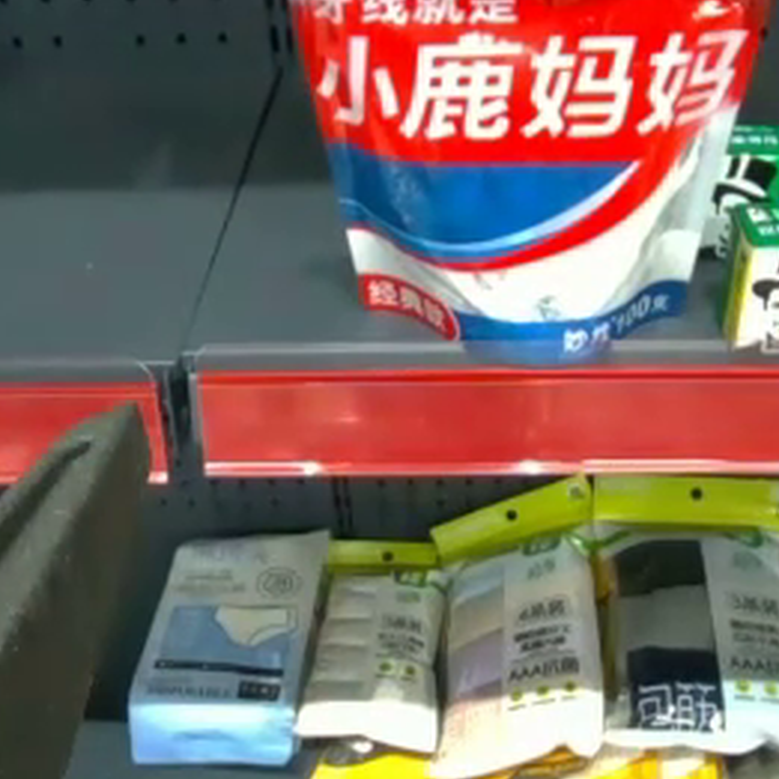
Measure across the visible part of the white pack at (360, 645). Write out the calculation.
Actual size: about 9.0 cm
Opposite edges: (318, 643), (437, 649)
Size in pixels = sqrt((437 - 318)^2 + (649 - 643)^2) = 119 px
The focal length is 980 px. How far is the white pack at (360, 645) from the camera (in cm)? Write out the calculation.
Distance = focal length * actual size / size in pixels = 980 * 9.0 / 119 = 74.1 cm
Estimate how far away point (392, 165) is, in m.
0.314
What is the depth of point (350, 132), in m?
0.315
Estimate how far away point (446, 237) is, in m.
0.325
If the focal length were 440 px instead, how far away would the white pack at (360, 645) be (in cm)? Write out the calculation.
Distance = focal length * actual size / size in pixels = 440 * 9.0 / 119 = 33.3 cm
